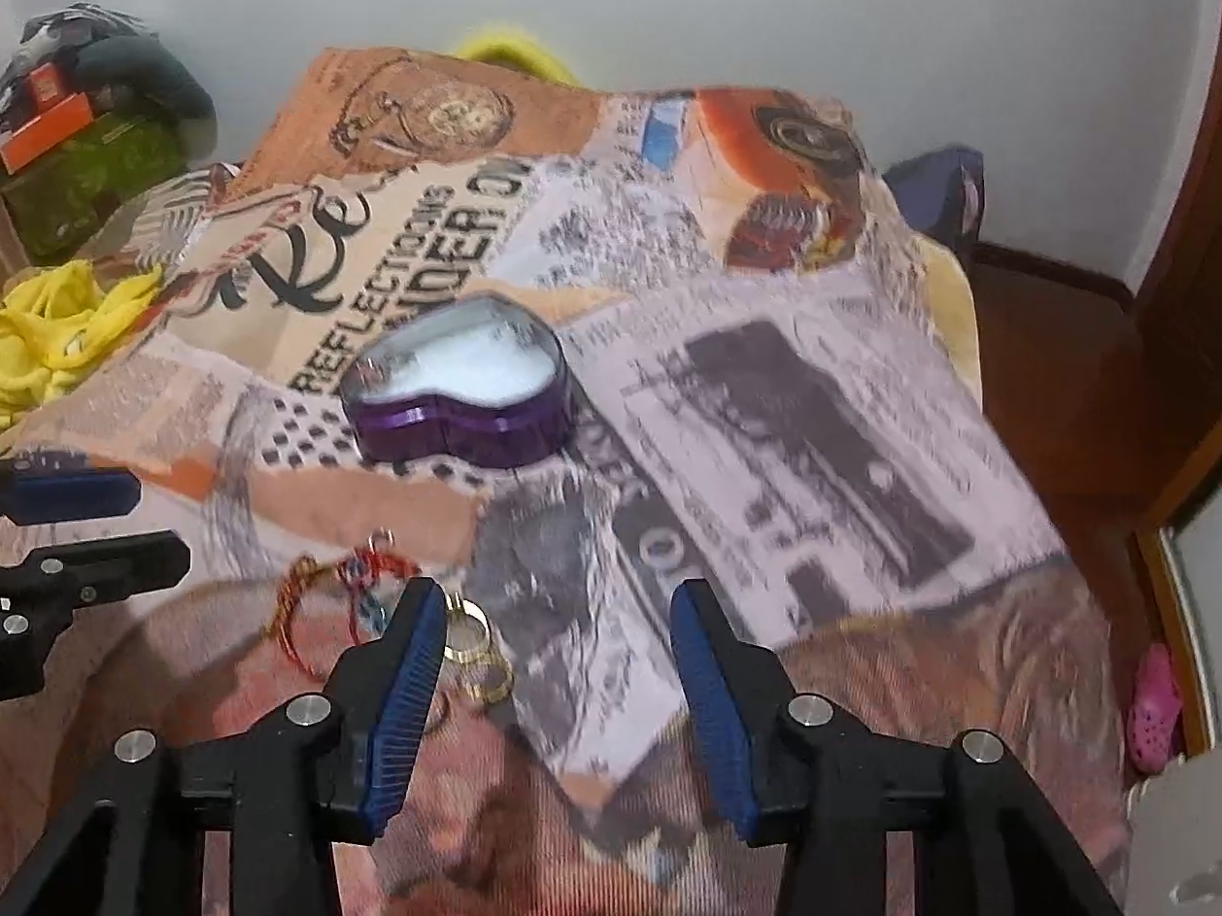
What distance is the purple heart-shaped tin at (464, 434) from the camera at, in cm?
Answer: 24.3 cm
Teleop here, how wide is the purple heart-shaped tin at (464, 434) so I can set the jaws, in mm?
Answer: 96 mm
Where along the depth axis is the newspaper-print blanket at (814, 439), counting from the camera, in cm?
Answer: 24.6 cm
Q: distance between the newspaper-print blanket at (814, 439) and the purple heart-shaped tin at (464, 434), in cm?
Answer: 15.1 cm
